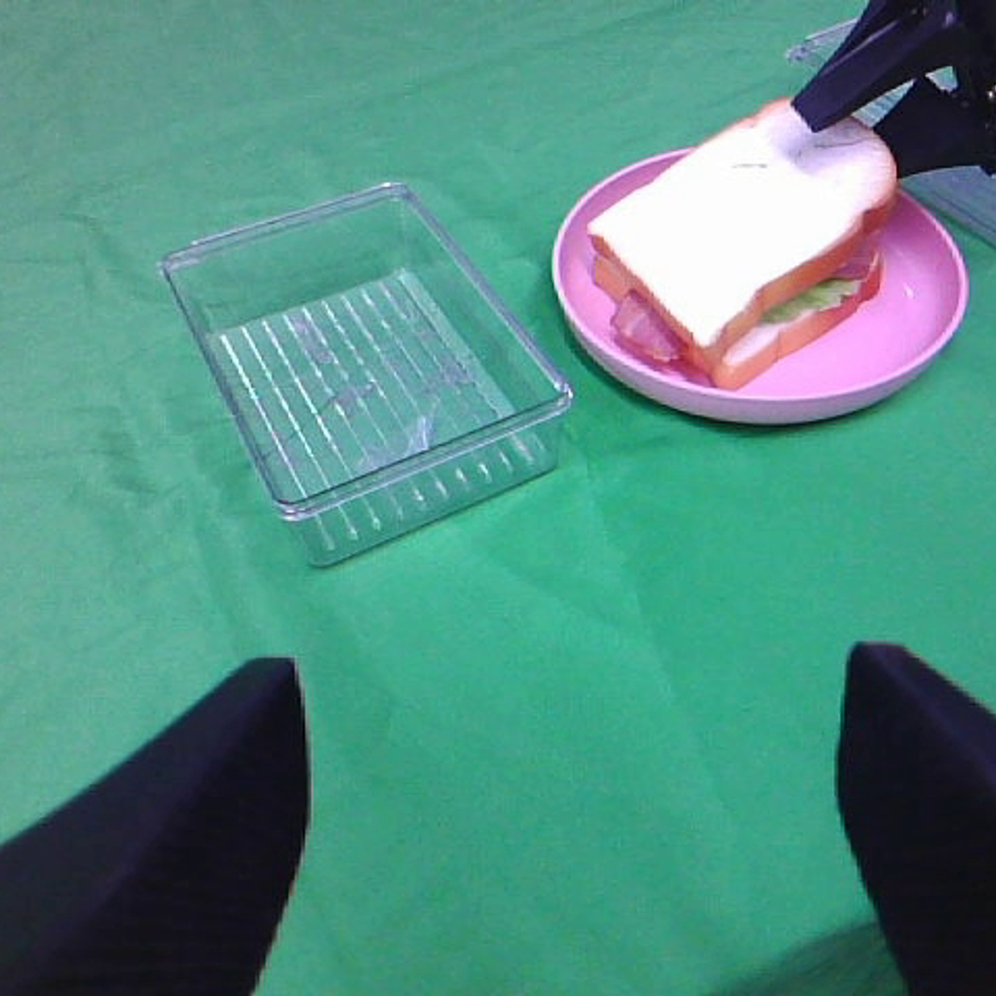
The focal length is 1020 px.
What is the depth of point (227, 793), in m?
0.10
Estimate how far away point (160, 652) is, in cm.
41.4
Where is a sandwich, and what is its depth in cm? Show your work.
Pixel: (743, 250)
Edges: (613, 333), (891, 156)
Size in pixels = √((891 - 613)² + (333 - 156)²) = 330 px
Real size ≈ 15.7 cm
Depth = focal length × real size / size in pixels = 1020 × 15.7 / 330 = 48.5 cm
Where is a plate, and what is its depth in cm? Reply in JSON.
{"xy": [899, 330], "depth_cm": 52.8}
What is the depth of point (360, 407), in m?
0.50
